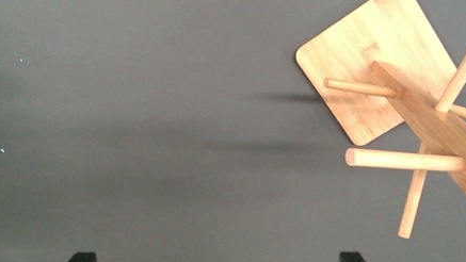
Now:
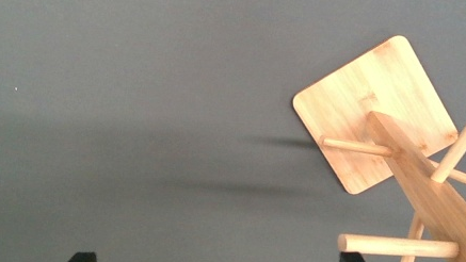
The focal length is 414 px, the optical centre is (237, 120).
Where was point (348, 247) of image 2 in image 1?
[355, 163]
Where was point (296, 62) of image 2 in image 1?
[297, 16]
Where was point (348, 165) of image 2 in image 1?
[353, 116]
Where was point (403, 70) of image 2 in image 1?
[404, 17]
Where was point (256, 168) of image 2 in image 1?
[263, 125]
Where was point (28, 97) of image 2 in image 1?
[33, 68]
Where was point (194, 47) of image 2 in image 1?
[195, 7]
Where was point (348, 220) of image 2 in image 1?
[355, 172]
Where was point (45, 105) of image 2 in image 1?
[51, 75]
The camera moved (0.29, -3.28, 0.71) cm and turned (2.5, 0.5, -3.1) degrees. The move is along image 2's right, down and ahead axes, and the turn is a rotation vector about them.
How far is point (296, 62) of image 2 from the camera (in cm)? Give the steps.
Same point in image 1: (297, 16)
Lens distortion: small
Corrected for the turn = (297, 16) rotated by (-2.5, -0.5, 3.1) degrees = (298, 38)
Shift in y = 38 - 62 = -24 px
Pixels from centre = 38 - 120 = -82 px
Depth = (focal length * move down - pixels from centre * move ahead) / shift = (414 * (-3.28) - (-82) * 0.71) / (-24) = (-1357.92 - (-58.22)) / (-24) = -1299.7 / (-24) = 54.2 cm
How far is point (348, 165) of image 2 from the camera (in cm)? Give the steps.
Same point in image 1: (353, 116)
Lens distortion: small
Corrected for the turn = (353, 116) rotated by (-2.5, -0.5, 3.1) degrees = (349, 140)
Shift in y = 140 - 165 = -25 px
Pixels from centre = 140 - 120 = 20 px
Depth = (focal length * move down - pixels from centre * move ahead) / shift = (414 * (-3.28) - 20 * 0.71) / (-25) = (-1357.92 - 14.2) / (-25) = -1372.12 / (-25) = 54.9 cm
